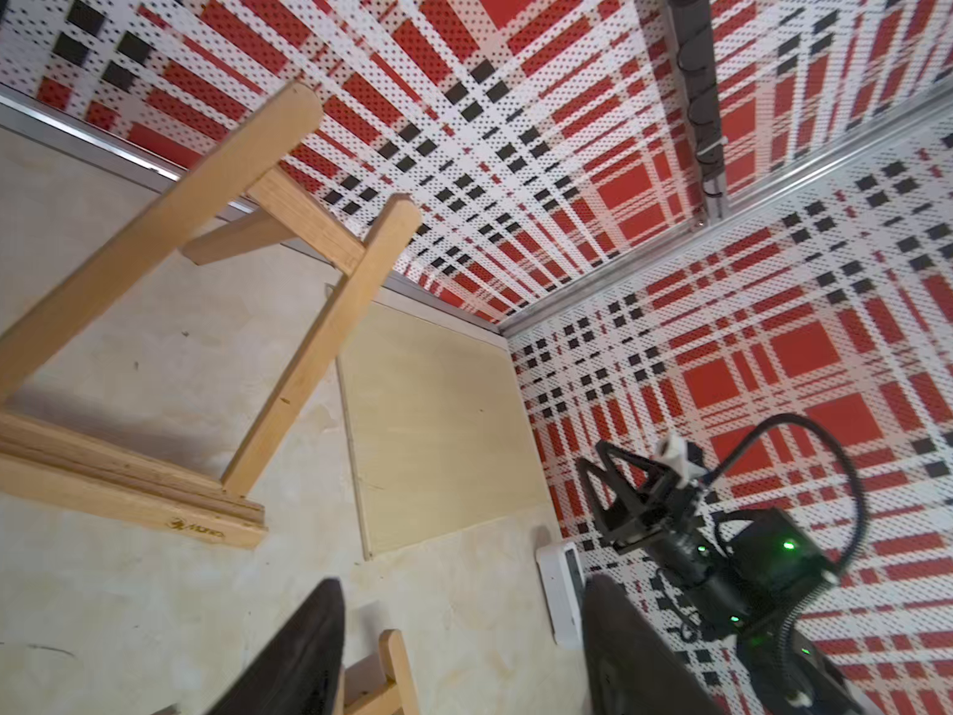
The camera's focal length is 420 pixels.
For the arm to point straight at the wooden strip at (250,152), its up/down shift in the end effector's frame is 3.3 in up.
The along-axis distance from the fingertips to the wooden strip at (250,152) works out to 5.7 in.
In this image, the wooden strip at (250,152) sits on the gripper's left.
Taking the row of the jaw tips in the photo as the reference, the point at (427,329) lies above it.
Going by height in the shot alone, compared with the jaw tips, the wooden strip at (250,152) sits higher.
